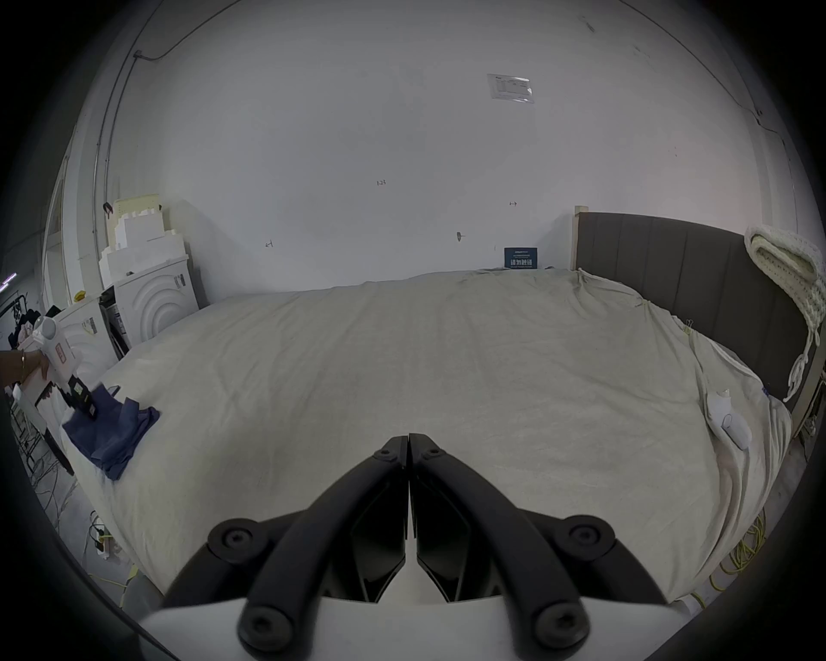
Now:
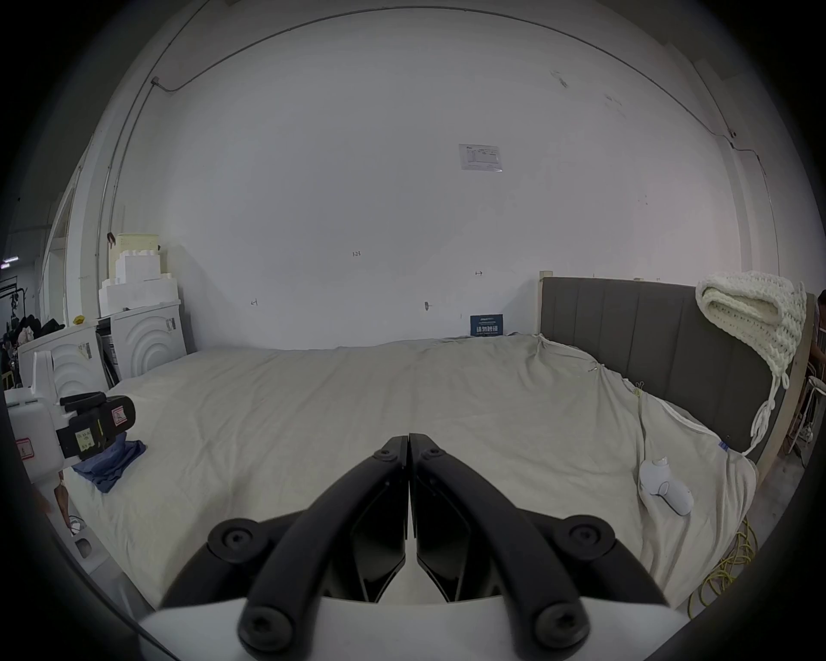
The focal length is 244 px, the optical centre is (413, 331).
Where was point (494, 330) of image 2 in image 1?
[528, 264]
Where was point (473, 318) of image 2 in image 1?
[507, 250]
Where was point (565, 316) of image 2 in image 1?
[606, 252]
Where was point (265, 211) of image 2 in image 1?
[276, 147]
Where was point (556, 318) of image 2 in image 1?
[595, 253]
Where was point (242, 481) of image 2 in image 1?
[283, 435]
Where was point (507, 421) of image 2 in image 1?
[575, 346]
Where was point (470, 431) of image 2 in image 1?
[542, 356]
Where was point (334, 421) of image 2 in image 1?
[385, 351]
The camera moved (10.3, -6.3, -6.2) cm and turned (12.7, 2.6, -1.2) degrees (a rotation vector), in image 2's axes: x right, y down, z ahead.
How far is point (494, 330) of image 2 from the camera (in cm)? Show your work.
Same point in image 1: (528, 264)
Lens distortion: too large to triangulate
Depth ≈ 124.7 cm
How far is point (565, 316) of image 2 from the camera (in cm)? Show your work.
Same point in image 1: (606, 252)
Lens distortion: too large to triangulate
Depth ≈ 87.9 cm
